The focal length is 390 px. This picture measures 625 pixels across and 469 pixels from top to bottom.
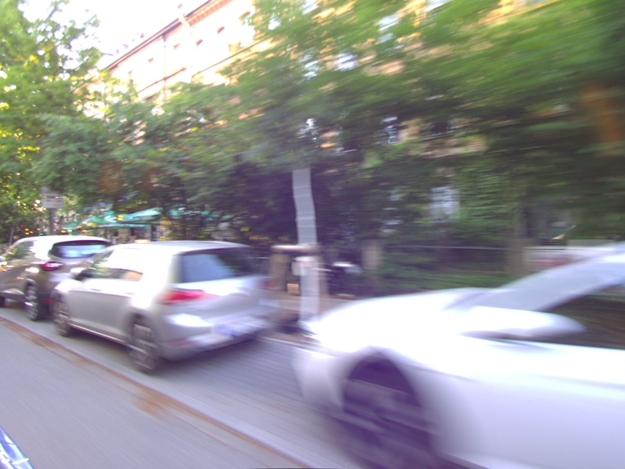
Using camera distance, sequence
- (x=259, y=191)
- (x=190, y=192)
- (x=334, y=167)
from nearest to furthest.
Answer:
(x=334, y=167)
(x=259, y=191)
(x=190, y=192)

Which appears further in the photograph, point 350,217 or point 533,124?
point 350,217

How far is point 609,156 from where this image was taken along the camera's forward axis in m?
5.78

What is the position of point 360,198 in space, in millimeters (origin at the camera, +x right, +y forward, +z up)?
(1071, 8805, 781)

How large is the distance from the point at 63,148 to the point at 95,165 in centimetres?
89

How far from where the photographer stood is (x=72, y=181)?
1103cm

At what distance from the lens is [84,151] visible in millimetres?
11543

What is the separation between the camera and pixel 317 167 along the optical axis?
32.1 ft

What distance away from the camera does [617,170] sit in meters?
5.91

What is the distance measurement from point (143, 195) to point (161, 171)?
1.49 m

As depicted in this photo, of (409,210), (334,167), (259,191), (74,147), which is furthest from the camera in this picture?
(74,147)

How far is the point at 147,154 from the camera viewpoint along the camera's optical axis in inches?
445

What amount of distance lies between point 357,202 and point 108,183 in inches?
301

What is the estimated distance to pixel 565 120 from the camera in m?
6.10

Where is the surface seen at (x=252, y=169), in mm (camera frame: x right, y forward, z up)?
(-1354, 8762, 1434)

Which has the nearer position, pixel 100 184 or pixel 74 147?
pixel 74 147

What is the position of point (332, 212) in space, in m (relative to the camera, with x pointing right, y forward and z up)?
(0.48, 9.50, 0.51)

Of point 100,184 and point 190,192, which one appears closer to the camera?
point 190,192

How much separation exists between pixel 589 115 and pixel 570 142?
41.8 inches

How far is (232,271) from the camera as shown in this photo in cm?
448

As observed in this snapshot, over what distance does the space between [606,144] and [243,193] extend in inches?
301

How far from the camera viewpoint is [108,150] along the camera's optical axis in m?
11.4

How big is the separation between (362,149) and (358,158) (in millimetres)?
733
